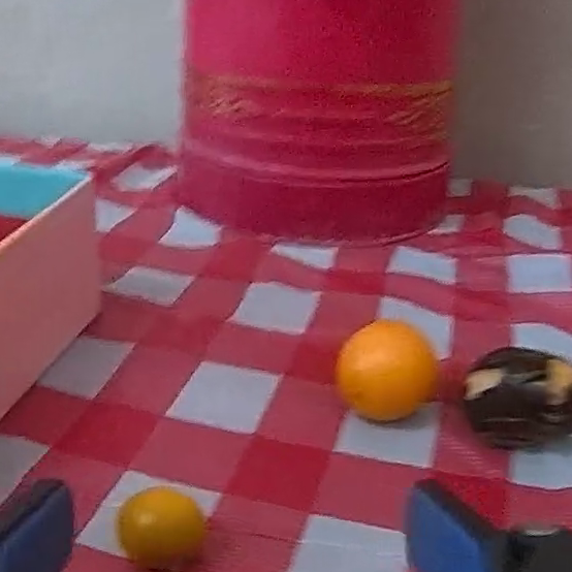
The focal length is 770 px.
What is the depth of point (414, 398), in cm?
23.8
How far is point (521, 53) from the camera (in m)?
0.442
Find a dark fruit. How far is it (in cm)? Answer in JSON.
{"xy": [522, 396], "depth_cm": 21.8}
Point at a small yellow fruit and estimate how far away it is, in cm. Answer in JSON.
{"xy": [161, 522], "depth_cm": 18.6}
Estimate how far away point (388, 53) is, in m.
0.337
